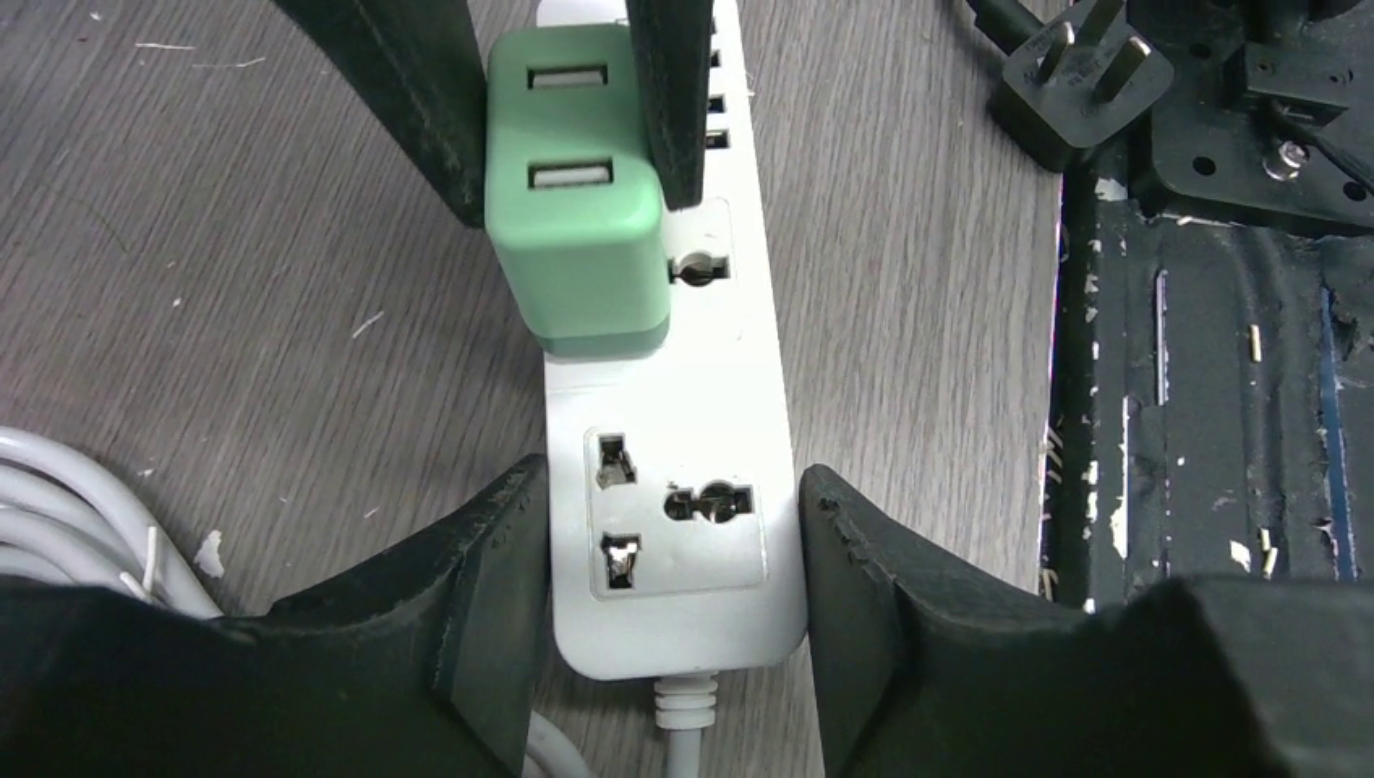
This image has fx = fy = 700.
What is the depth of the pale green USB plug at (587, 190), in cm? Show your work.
Real span: about 2.5 cm
Edge pixels: (486, 199), (660, 185)
Apparent span = sqrt((660 - 486)^2 + (199 - 185)^2) = 175 px
Distance from the camera = focal length * real span / apparent span = 700 * 2.5 / 175 = 10.0 cm
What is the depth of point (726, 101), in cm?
15.5
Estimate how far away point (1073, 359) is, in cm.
18.2
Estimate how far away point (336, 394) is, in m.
0.174
